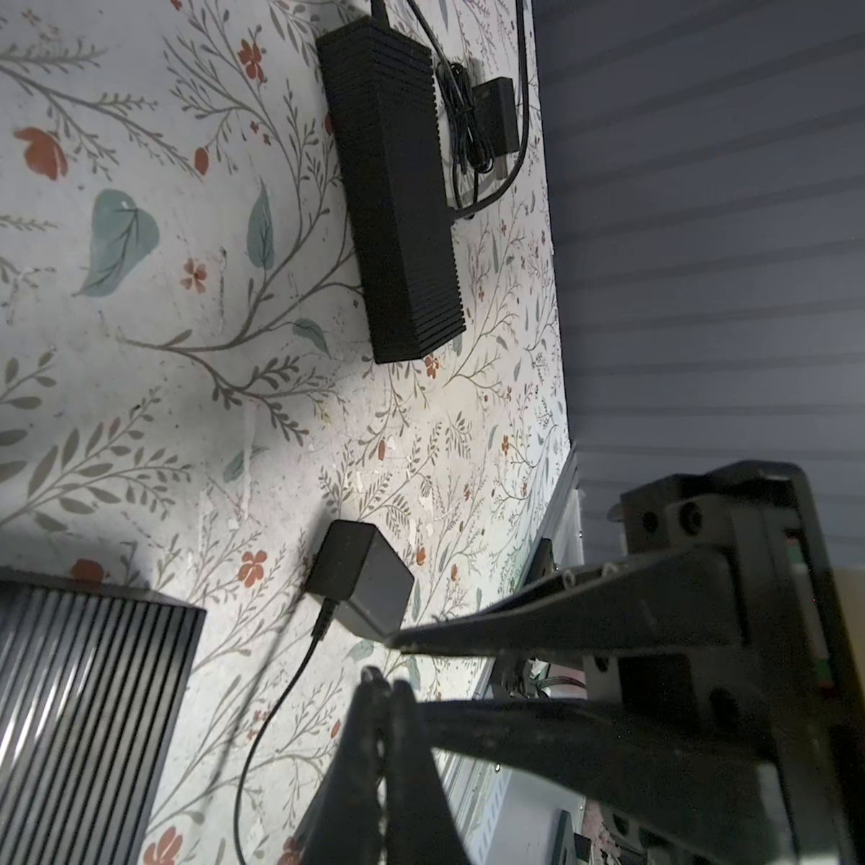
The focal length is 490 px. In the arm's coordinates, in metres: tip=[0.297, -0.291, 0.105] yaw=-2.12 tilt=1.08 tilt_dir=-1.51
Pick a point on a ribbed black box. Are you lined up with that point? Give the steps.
Ribbed black box: pixel (378, 67)
Spot straight below the gripper: (170, 649)
Error right in the picture ≈ 0.088 m
Error up in the picture ≈ 0.209 m
Picture right, in the arm's axes = (cos(yaw), sin(yaw)) = (cos(-2.12), sin(-2.12)) = (-0.522, -0.853)
Picture up, in the arm's axes = (-sin(yaw), cos(yaw)) = (0.853, -0.522)
Move = error right × picture right + error up × picture up = 0.088 × (-0.522, -0.853) + 0.209 × (0.853, -0.522) = (0.132, -0.184) m
Goal = tip + move = (0.297, -0.291) + (0.132, -0.184) = (0.429, -0.475) m
Length of the move = √(0.132² + (-0.184)²) = 0.226 m
Lined up (within 0.02 m)? 0.226 ≥ 0.02, so no
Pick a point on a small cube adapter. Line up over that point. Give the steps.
Small cube adapter: pixel (359, 574)
Spot straight below the gripper: (170, 649)
Error right in the picture ≈ 0.089 m
Error up in the picture ≈ 0.003 m
Picture right, in the arm's axes = (cos(yaw), sin(yaw)) = (cos(-2.12), sin(-2.12)) = (-0.522, -0.853)
Picture up, in the arm's axes = (-sin(yaw), cos(yaw)) = (0.853, -0.522)
Move = error right × picture right + error up × picture up = 0.089 × (-0.522, -0.853) + 0.003 × (0.853, -0.522) = (-0.044, -0.077) m
Goal = tip + move = (0.297, -0.291) + (-0.044, -0.077) = (0.253, -0.368) m
Length of the move = √((-0.044)² + (-0.077)²) = 0.089 m
Lined up before the move (within 0.02 m)? 0.089 ≥ 0.02, so no
